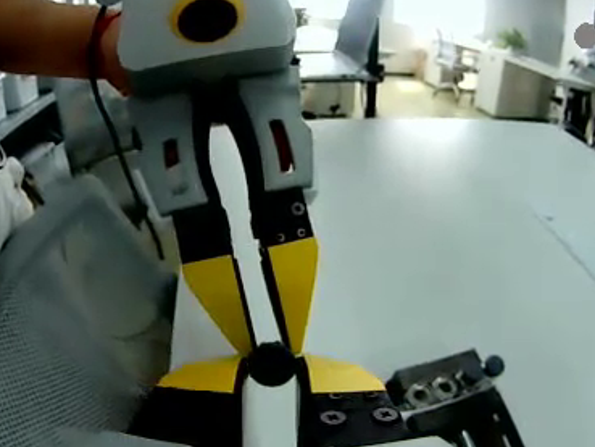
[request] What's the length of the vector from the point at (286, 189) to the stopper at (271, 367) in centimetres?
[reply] About 7.3cm apart.
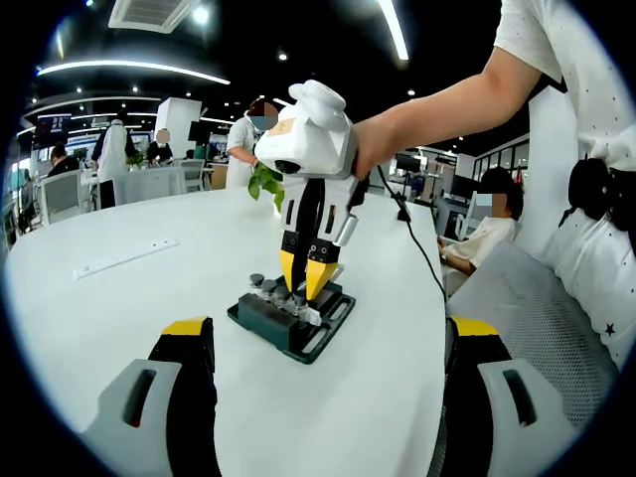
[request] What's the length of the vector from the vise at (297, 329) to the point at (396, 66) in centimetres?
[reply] About 398.0cm apart.
